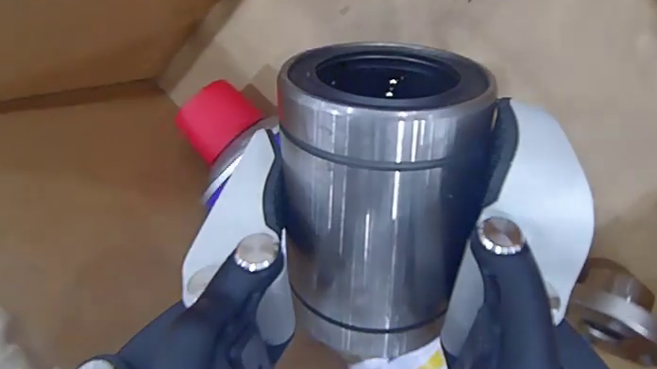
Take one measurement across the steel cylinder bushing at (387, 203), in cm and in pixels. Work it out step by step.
Physical size ≈ 8.3 cm
Endpoints: (387, 43), (387, 357)
Size in pixels = 357 - 43 = 314 px
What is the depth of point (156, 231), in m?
0.183
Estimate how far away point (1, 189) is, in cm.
14.5
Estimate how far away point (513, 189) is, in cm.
9.1
